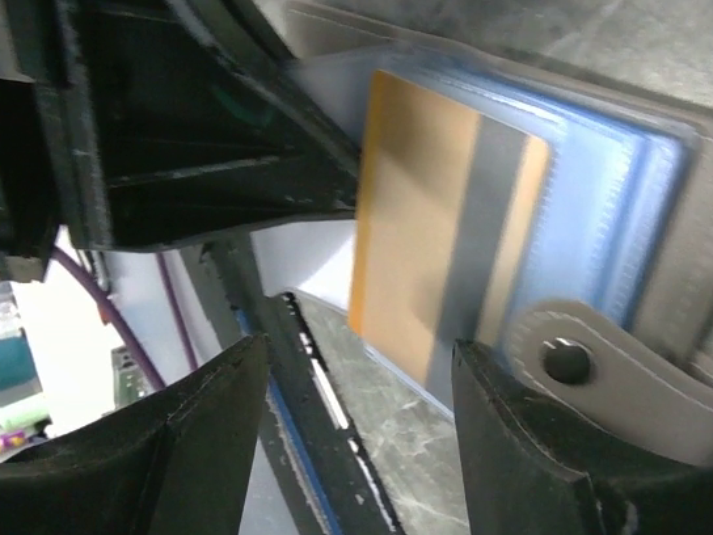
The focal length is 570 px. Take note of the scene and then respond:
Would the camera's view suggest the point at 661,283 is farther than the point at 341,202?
No

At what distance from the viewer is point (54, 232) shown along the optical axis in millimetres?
134

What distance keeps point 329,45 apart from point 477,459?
0.473 feet

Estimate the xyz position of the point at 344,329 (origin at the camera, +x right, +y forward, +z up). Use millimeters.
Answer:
(-5, 231, -25)

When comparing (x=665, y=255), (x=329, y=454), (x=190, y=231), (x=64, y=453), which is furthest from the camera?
(x=329, y=454)

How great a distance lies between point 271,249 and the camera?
20.1 cm

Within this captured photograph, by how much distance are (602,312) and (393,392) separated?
110mm

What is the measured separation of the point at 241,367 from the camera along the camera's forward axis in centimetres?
12.2

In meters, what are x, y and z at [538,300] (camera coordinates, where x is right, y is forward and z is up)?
(0.040, 0.124, -0.007)

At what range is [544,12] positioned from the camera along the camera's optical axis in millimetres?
119

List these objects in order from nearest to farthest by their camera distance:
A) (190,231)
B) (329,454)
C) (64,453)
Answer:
(64,453) → (190,231) → (329,454)

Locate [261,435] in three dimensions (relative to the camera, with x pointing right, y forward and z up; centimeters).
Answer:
(-5.7, 34.6, -10.2)

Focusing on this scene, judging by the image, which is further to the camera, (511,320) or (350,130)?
(350,130)

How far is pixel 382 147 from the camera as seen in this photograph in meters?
0.153

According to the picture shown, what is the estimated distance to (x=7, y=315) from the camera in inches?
107.47

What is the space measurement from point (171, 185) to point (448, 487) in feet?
0.435

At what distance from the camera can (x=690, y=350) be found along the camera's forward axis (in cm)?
10.8

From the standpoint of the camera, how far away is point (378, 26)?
168mm

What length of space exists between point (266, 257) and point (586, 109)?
12.5 cm

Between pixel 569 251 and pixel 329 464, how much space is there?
0.653 feet

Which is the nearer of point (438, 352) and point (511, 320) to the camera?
point (511, 320)

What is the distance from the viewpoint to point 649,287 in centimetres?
11.1

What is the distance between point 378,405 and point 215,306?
171 millimetres
